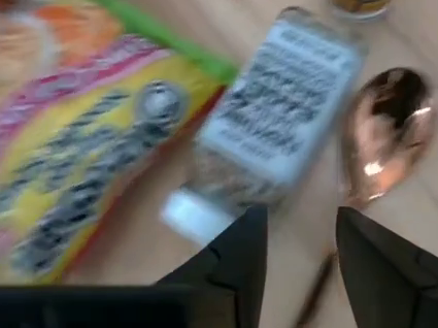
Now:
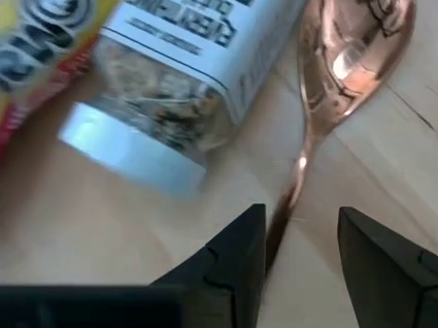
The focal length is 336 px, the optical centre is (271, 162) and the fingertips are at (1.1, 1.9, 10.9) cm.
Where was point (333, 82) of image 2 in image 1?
[368, 174]
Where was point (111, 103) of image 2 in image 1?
[200, 190]
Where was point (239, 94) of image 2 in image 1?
[299, 184]
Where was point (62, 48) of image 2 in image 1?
[159, 139]
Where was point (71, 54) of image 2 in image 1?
[165, 142]
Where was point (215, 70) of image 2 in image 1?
[282, 170]
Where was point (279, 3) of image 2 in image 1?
[332, 121]
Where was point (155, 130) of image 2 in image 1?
[233, 210]
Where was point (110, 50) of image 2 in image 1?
[202, 151]
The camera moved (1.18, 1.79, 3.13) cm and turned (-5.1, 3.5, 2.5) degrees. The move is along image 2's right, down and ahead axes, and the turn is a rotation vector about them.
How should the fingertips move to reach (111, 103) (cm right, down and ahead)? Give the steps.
Same point in image 1: (200, 190)
Lens distortion: small
Corrected for the turn = (200, 190) rotated by (5.1, -3.5, -2.5) degrees = (179, 164)
Parallax in x = 179 - 111 = 68 px
Pixels from centre = 179 - 271 = -92 px
Depth = (focal length × move right - pixels from centre × move ahead) / parallax = (336 × 1.18 - (-92) × 3.13) / 68 = (396.48 - (-287.96)) / 68 = 684.44 / 68 = 10.1 cm
Right of the camera = (x - centre x) × depth / focal length = (111 - 271) × 10.1 / 336 = -4.8 cm
Down from the camera = (y - centre y) × depth / focal length = (103 - 162) × 10.1 / 336 = -1.8 cm
From the fingertips = (right, down, depth) - fingertips = (-4.8, -1.8, 10.1) - (1.1, 1.9, 10.9) = (-5.9, -3.7, -0.8) cm
Between the fingers? no
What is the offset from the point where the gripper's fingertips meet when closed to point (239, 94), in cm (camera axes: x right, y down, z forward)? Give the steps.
Same point in image 1: (299, 184)
Lens distortion: small
Corrected for the turn = (299, 184) rotated by (5.1, -3.5, -2.5) degrees = (279, 153)
Parallax in y = 153 - 94 = 59 px
Pixels from centre = 153 - 162 = -9 px
Depth = (focal length × move down - pixels from centre × move ahead) / parallax = (336 × 1.79 - (-9) × 3.13) / 59 = (601.44 - (-28.17)) / 59 = 629.61 / 59 = 10.7 cm
Right of the camera = (x - centre x) × depth / focal length = (239 - 271) × 10.7 / 336 = -1.0 cm
Down from the camera = (y - centre y) × depth / focal length = (94 - 162) × 10.7 / 336 = -2.2 cm
From the fingertips = (right, down, depth) - fingertips = (-1.0, -2.2, 10.7) - (1.1, 1.9, 10.9) = (-2.1, -4.1, -0.2) cm
Between the fingers? no
